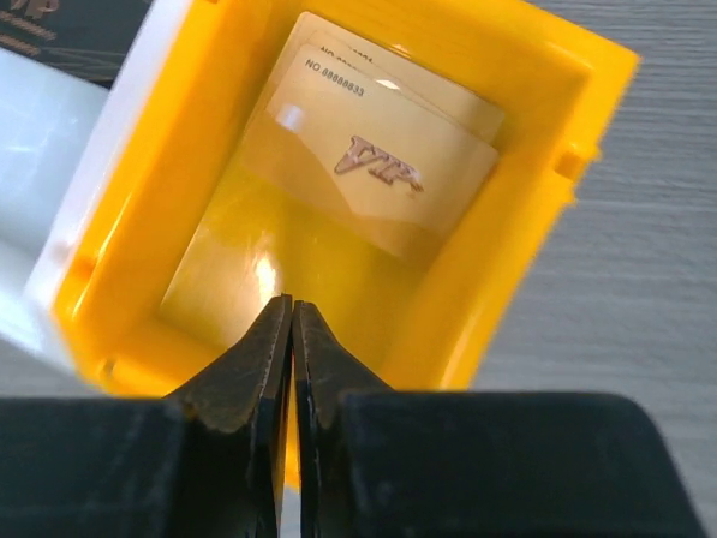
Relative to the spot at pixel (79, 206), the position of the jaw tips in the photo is lower.
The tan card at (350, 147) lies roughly 80 millimetres from the fingertips.
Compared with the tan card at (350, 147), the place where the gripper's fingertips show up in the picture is lower.
